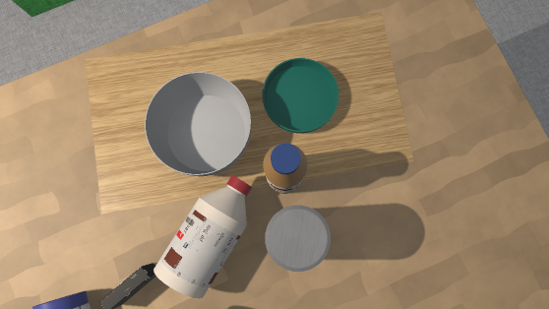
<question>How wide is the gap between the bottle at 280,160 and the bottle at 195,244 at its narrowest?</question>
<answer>21 mm.</answer>
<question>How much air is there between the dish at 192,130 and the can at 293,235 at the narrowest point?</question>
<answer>84 mm.</answer>
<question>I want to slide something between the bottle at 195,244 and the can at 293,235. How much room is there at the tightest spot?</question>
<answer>28 mm.</answer>
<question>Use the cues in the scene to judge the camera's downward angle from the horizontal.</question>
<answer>79 deg.</answer>
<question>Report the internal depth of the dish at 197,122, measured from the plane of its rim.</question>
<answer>49 mm.</answer>
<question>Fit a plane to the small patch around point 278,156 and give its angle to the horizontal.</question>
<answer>0 deg.</answer>
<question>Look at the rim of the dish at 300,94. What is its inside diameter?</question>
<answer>100 mm.</answer>
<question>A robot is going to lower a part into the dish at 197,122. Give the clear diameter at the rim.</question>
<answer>129 mm.</answer>
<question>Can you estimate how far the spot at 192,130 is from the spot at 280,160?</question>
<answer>187 mm.</answer>
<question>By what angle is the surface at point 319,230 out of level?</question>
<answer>1 deg.</answer>
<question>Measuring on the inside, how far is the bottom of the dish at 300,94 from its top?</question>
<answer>16 mm.</answer>
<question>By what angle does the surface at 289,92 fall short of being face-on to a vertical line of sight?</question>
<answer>0 deg.</answer>
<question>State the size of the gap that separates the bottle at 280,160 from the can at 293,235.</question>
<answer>22 mm.</answer>
